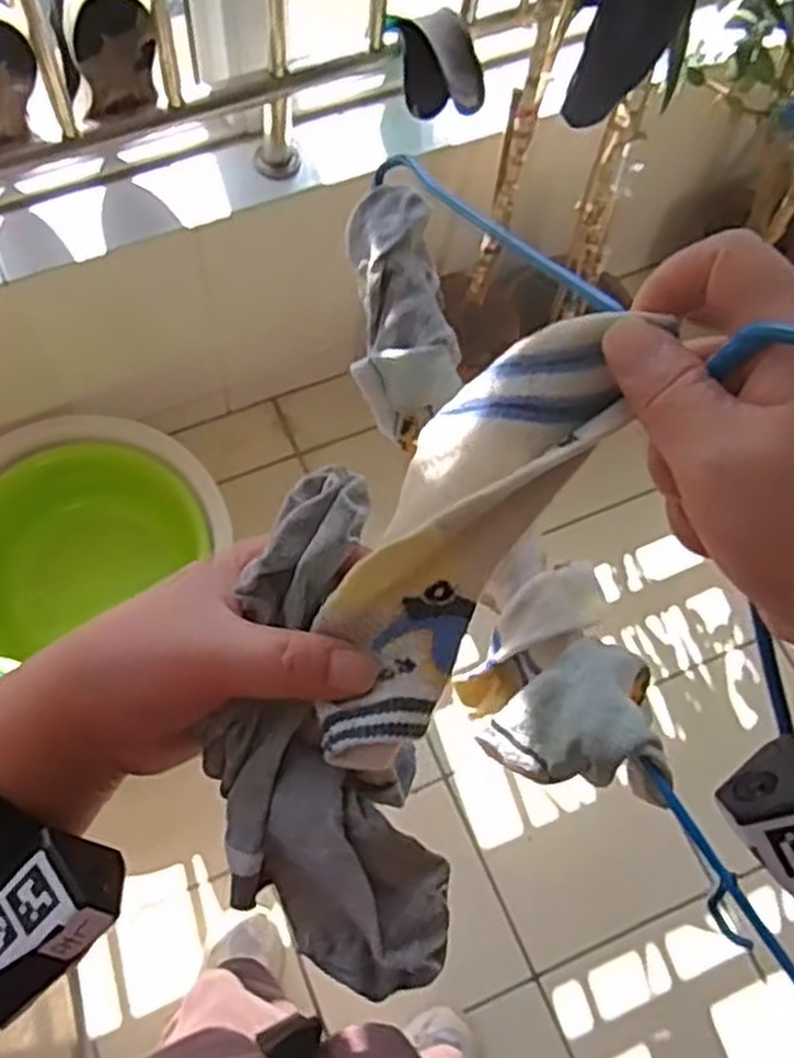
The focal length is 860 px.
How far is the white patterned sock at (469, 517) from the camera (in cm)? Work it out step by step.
Edges: (611, 315), (327, 759)
Actual size: about 16.2 cm
Size in the image = sqrt((611 - 327)^2 + (759 - 315)^2) = 527 px
Distance from the camera = focal length * actual size / size in the image = 860 * 16.2 / 527 = 26.4 cm
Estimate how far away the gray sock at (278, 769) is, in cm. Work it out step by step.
Edges: (303, 476), (412, 989)
Actual size: about 17.2 cm
Size in the image = sqrt((412 - 303)^2 + (989 - 476)^2) = 524 px
Distance from the camera = focal length * actual size / size in the image = 860 * 17.2 / 524 = 28.2 cm
